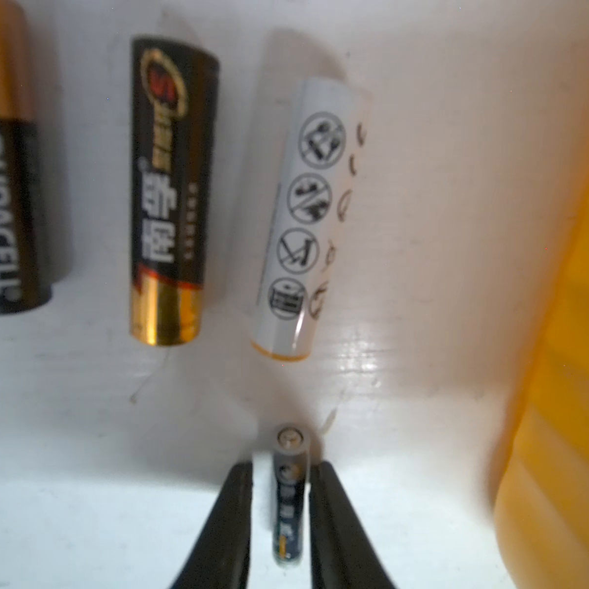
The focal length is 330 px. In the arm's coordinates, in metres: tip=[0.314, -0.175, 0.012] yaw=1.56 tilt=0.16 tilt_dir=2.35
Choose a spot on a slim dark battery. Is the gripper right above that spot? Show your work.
Slim dark battery: at (289, 510)
Going straight down, the gripper lands at: (284, 476)
Error right in the image ≈ 0.000 m
Error up in the image ≈ -0.002 m
Image right, in the arm's axes = (cos(yaw), sin(yaw)) = (cos(1.56), sin(1.56)) = (0.011, 1.000)
Image up, in the arm's axes = (-sin(yaw), cos(yaw)) = (-1.000, 0.011)
Move = error right × image right + error up × image up = 0.000 × (0.011, 1.000) + (-0.002) × (-1.000, 0.011) = (0.002, 0.000) m
Target = tip + move = (0.314, -0.175) + (0.002, 0.000) = (0.316, -0.175) m
Distance to move = √(0.002² + 0.000²) = 0.002 m
Lined up (within 0.02 m)? 0.002 < 0.02, so yes
